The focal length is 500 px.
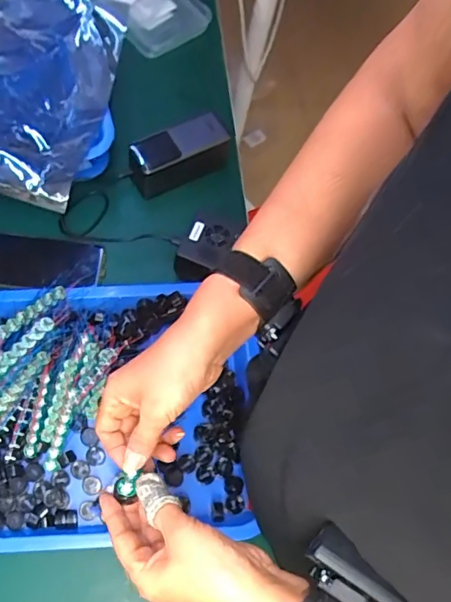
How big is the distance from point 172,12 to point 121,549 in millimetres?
795

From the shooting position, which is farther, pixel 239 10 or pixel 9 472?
pixel 239 10

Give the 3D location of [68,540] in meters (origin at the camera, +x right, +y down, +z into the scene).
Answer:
(-0.160, 0.246, 0.448)

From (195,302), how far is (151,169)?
348 millimetres

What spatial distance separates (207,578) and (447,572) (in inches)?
5.34

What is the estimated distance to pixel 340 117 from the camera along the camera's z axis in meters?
0.397

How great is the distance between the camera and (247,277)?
1.253 feet

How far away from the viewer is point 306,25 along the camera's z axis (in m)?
1.749

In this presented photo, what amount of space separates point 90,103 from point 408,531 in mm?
603

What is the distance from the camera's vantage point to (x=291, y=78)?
177.8 centimetres

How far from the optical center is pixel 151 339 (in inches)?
23.58

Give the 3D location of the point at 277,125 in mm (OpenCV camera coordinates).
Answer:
(135, -507, 1803)

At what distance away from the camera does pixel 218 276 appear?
1.267 feet

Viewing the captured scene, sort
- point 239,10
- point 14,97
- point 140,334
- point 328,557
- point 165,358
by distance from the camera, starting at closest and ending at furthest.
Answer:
point 328,557 → point 165,358 → point 140,334 → point 14,97 → point 239,10

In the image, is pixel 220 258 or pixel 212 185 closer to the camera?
pixel 220 258

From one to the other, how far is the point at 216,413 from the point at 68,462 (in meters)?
0.176

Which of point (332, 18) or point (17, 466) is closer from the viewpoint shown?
point (17, 466)

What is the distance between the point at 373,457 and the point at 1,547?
387mm

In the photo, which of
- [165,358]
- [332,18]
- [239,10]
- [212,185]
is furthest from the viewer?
[332,18]

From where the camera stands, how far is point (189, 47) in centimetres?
84.6

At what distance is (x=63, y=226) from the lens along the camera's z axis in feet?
2.215

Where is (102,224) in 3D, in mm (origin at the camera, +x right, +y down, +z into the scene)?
(-168, -87, 677)

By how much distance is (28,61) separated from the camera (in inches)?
25.68
